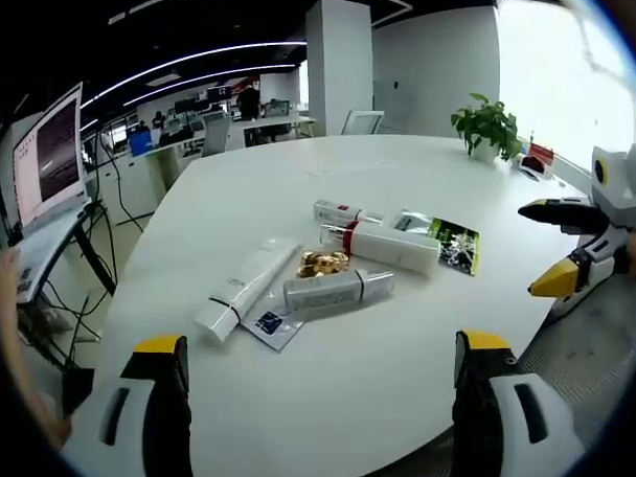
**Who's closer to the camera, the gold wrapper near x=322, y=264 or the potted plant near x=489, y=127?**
The gold wrapper

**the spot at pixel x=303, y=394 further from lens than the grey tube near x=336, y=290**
No

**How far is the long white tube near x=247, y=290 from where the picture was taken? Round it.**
Approx. 23 cm

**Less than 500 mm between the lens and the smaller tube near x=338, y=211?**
Yes

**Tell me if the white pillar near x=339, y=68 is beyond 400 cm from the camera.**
No

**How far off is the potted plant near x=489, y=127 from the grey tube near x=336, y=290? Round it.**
Approx. 102 cm

